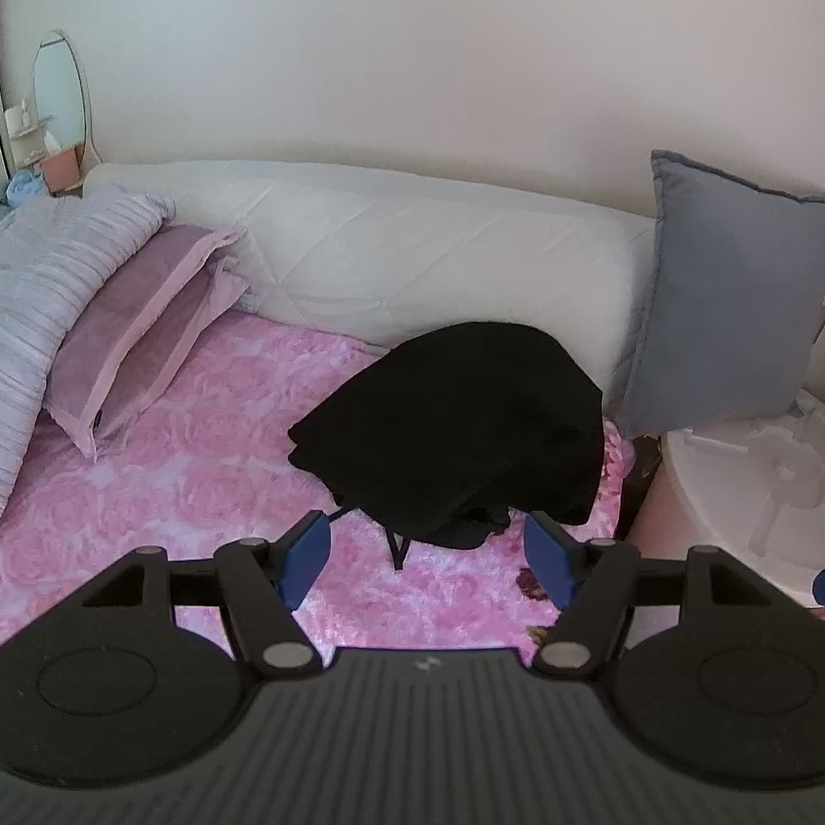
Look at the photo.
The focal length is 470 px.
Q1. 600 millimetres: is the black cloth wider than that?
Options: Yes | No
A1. No

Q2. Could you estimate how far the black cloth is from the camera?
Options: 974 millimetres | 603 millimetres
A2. 603 millimetres

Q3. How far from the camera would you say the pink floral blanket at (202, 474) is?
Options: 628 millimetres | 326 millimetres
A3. 628 millimetres

